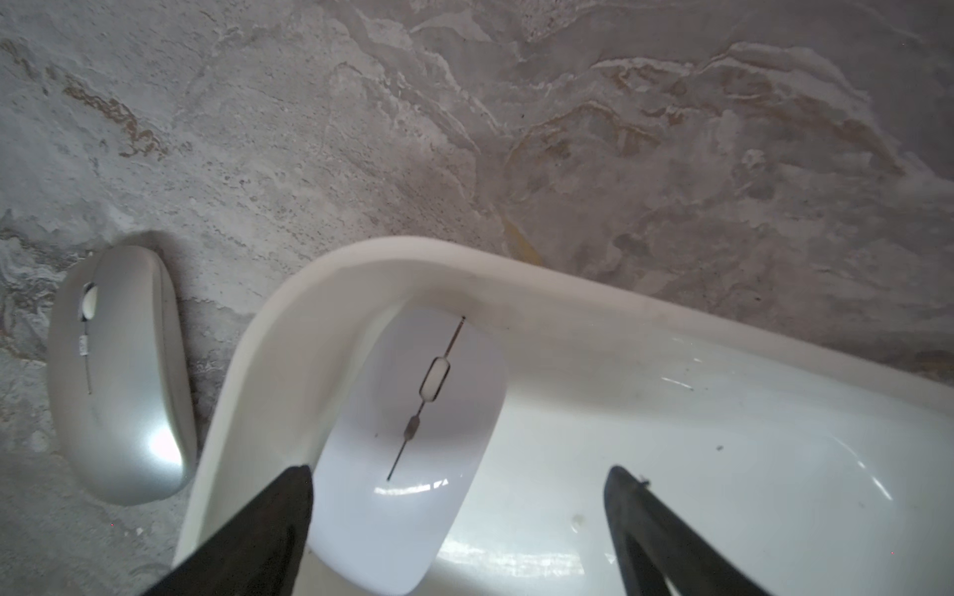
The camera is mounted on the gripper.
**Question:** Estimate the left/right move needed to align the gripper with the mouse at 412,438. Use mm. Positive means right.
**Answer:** -17

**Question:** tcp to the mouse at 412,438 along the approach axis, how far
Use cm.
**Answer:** 2.5

